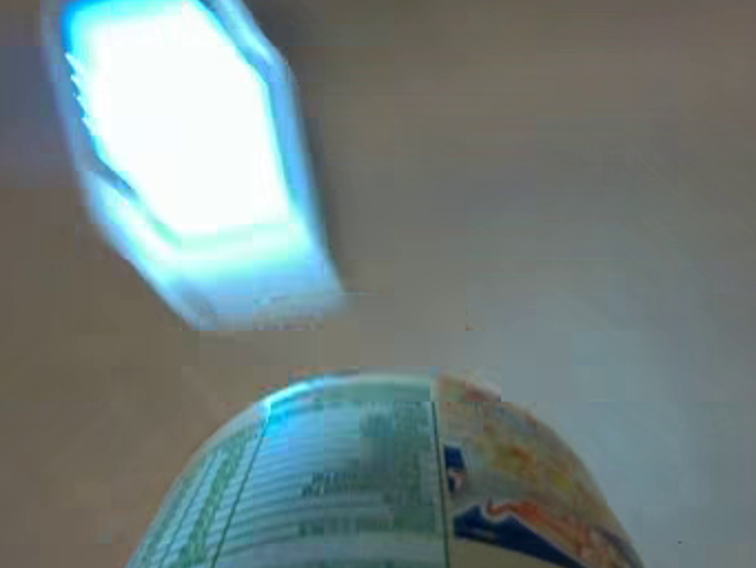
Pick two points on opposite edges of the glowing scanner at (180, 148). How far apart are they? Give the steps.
Real span: about 13.1 cm
Edge pixels: (79, 173), (299, 120)
Span in pixels = sqrt((299 - 79)^2 + (173 - 120)^2) = 226 px
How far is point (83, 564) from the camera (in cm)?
36.4
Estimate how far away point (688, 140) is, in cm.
34.7
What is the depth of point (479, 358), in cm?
34.6
